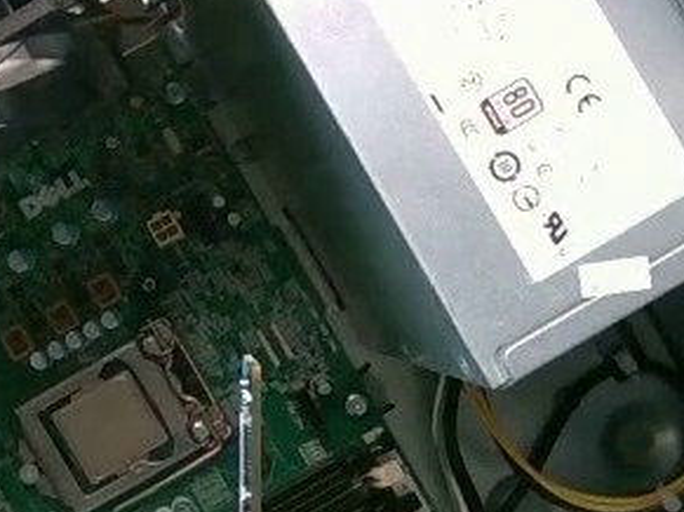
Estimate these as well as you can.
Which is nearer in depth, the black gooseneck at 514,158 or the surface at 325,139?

not visible

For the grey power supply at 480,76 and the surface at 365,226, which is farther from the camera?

the surface at 365,226

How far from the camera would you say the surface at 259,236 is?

34.3 centimeters

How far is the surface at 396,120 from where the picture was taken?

20.6 centimeters

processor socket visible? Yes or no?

yes

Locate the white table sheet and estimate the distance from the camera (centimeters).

not visible

